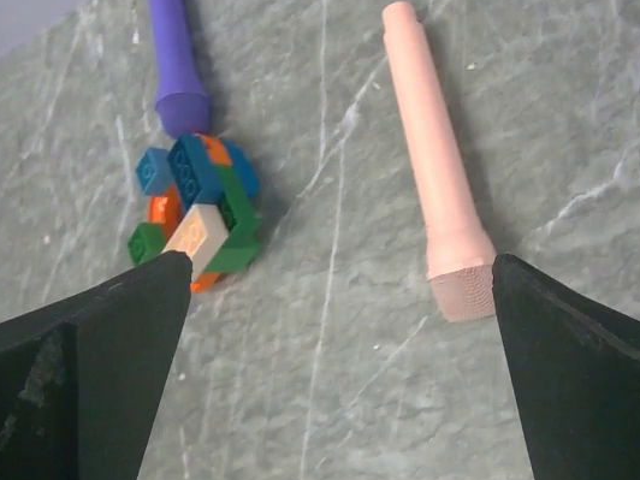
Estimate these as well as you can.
Query: Going 0.36 meters along the direction the fingers point: short of the wooden block @ [197, 238] still?
Result: no
Query: If the gripper were to line up with the wooden block @ [197, 238], would it shift left or right?
Result: left
